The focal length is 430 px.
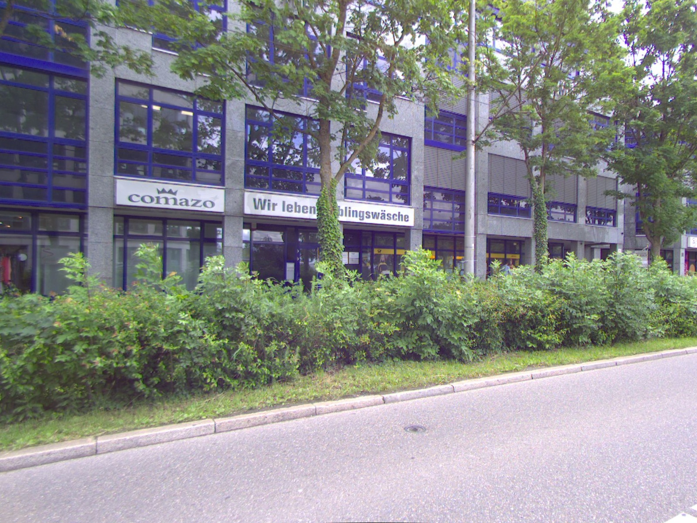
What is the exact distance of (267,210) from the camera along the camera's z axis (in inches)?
590

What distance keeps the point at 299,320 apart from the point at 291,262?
42.7 feet

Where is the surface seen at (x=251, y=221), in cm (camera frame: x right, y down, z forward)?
(-387, -155, 1751)

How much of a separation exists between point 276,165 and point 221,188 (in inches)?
85.3

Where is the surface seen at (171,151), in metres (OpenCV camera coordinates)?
(-5.54, -3.32, 13.97)

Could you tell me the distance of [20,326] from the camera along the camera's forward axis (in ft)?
14.1

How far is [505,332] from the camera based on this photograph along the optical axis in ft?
24.5

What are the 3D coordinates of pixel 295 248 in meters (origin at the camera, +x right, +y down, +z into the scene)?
(-2.22, -0.51, 18.38)

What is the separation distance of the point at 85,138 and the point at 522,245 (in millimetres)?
18831

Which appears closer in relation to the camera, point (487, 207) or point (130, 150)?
point (130, 150)

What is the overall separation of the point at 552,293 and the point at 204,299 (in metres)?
5.92

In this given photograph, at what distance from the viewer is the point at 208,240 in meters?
16.9

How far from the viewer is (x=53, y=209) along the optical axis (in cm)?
1475

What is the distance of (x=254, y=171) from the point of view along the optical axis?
49.6ft

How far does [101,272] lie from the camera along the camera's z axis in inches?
514

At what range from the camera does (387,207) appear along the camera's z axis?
17215 millimetres

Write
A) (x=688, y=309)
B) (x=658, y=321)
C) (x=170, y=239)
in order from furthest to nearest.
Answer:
(x=170, y=239) → (x=688, y=309) → (x=658, y=321)

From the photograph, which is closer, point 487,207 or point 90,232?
point 90,232

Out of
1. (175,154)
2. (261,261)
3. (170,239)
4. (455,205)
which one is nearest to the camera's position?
(175,154)

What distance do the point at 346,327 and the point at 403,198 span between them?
40.8 feet

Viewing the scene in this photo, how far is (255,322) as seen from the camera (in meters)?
5.29

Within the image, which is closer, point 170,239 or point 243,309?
point 243,309

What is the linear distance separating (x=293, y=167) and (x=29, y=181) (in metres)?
7.66
